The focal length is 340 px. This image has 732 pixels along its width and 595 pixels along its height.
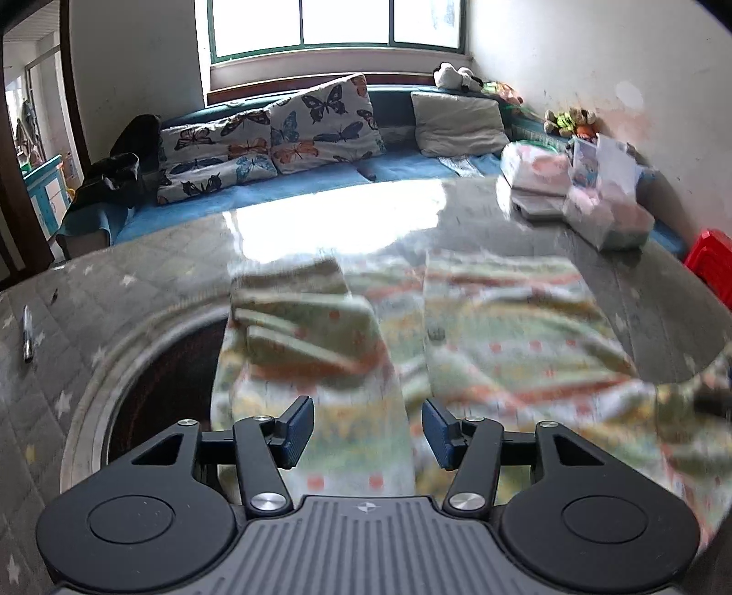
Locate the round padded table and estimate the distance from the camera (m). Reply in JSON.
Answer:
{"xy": [137, 270], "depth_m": 0.334}

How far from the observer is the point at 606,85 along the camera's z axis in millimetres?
1193

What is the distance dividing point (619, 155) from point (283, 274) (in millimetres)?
464

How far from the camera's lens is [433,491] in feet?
0.543

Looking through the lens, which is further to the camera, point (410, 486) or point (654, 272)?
point (654, 272)

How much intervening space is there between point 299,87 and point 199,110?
0.654m

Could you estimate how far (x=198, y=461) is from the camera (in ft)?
0.248

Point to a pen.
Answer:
(28, 339)

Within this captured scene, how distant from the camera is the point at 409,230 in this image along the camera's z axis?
376mm

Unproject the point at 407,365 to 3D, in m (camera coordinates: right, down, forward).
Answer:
(0.027, 0.030, 0.234)

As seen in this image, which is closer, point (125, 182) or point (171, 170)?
point (125, 182)

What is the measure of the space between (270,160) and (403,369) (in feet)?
5.169

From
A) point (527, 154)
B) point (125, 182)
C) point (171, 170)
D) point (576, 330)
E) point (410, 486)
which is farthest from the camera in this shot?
point (171, 170)

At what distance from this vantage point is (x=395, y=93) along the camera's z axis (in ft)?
5.314

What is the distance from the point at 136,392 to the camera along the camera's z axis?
21.6cm

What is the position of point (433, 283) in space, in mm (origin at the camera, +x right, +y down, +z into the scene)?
(57, -33, 295)

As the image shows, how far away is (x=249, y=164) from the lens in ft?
4.619

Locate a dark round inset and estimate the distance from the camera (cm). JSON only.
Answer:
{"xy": [160, 389], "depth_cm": 21.9}

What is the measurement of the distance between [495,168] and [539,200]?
1250 mm

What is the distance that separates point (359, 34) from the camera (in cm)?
194.3
